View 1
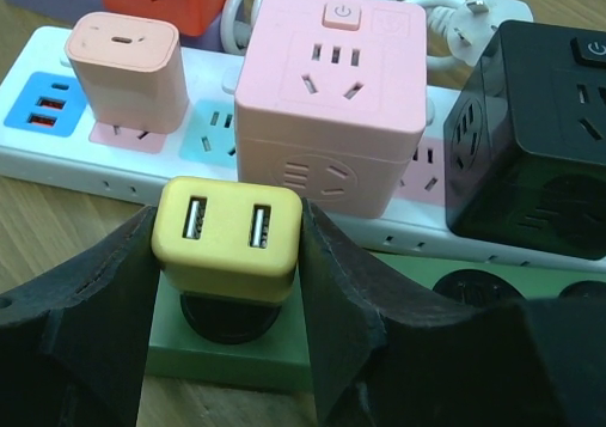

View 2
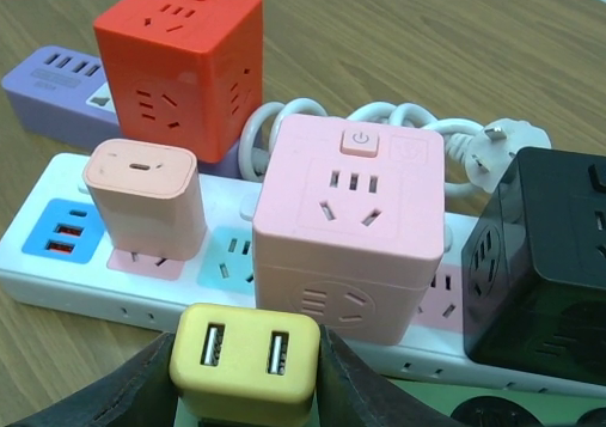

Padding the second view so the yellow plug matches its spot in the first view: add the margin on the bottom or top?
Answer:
bottom
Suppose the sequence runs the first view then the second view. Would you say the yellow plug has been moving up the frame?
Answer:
no
